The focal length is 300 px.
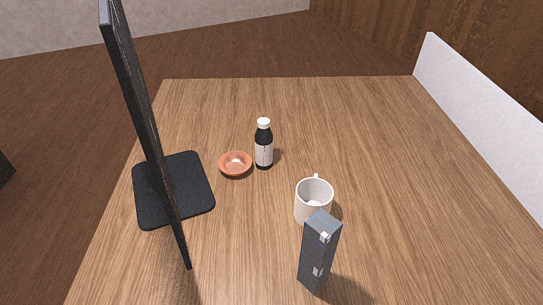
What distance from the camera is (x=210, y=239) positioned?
63.4cm

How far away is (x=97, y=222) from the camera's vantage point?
62.18 inches

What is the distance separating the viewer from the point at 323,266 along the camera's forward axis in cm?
49.1

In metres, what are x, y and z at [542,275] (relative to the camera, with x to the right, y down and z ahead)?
(0.520, 0.236, 0.580)

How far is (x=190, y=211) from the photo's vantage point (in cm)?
67.6

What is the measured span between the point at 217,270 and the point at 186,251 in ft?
0.58

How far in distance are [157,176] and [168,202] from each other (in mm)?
45

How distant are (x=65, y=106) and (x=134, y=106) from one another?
2598 mm

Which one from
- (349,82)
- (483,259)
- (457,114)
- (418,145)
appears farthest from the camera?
(349,82)

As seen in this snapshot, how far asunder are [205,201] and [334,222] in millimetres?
348

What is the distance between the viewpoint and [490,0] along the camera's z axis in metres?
2.24

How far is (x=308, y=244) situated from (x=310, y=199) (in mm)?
240

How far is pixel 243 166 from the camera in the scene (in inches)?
31.17

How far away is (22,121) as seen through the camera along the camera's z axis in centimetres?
222.7

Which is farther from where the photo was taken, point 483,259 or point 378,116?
point 378,116

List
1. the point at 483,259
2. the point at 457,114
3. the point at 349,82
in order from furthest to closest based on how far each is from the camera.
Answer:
the point at 349,82, the point at 457,114, the point at 483,259

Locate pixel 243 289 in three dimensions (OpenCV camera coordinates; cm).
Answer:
(-5.2, 25.1, 55.7)

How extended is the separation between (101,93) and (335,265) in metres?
2.55

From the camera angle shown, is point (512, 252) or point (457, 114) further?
point (457, 114)

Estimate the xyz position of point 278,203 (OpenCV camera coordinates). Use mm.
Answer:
(18, 118, 707)

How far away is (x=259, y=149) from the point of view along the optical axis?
742mm

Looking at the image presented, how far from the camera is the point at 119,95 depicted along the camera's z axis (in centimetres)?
249.8
